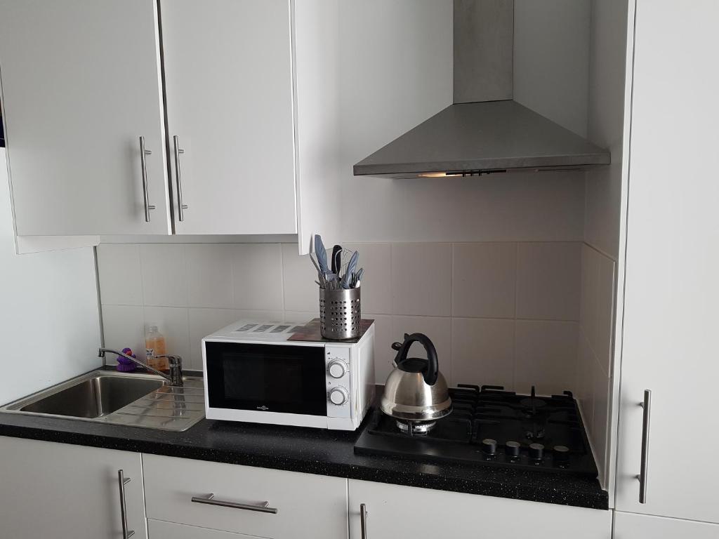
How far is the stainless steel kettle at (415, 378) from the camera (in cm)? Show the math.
Edges: (415, 332), (415, 423)
Real size ≈ 24.7 cm
Apparent size = 423 - 332 = 91 px
Focal length ≈ 540 px
Depth = focal length × real size / apparent size = 540 × 24.7 / 91 = 146.6 cm
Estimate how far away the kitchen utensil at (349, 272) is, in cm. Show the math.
Edges: (357, 251), (344, 289)
Real size ≈ 11.5 cm
Apparent size = √((357 - 344)² + (289 - 251)²) = 40 px
Depth = focal length × real size / apparent size = 540 × 11.5 / 40 = 155.2 cm
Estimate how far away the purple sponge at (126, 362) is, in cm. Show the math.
Edges: (127, 347), (127, 372)
Real size ≈ 9.8 cm
Apparent size = 372 - 347 = 25 px
Depth = focal length × real size / apparent size = 540 × 9.8 / 25 = 211.7 cm
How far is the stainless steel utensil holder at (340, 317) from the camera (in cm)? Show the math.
Edges: (340, 289), (340, 340)
Real size ≈ 14.8 cm
Apparent size = 340 - 289 = 51 px
Depth = focal length × real size / apparent size = 540 × 14.8 / 51 = 156.7 cm
